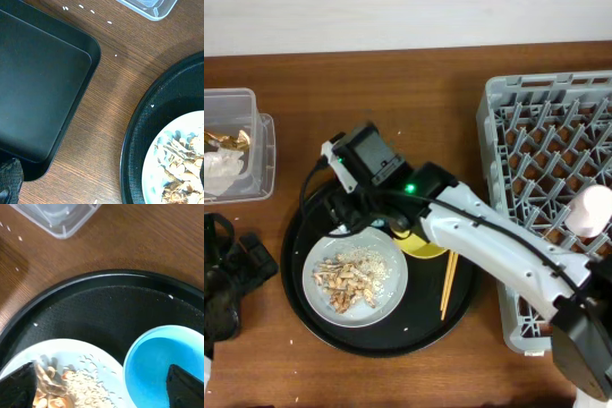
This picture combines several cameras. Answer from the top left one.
Operator: Estimate depth: the spot at (59,24). Roughly is fine.
Robot: Its depth is about 233 millimetres.
Operator: The round tray seen at (187,74) is how far from the spot at (116,162)? Roughly is fine.
Robot: Looks like 171 millimetres.
Operator: please estimate depth for the round tray seen at (187,74)
Roughly is fine.
Robot: I'd estimate 274 millimetres.
Operator: Checking: how far is the spot at (46,115) from my camera right now? Roughly is fine.
Robot: Estimated at 255 millimetres.
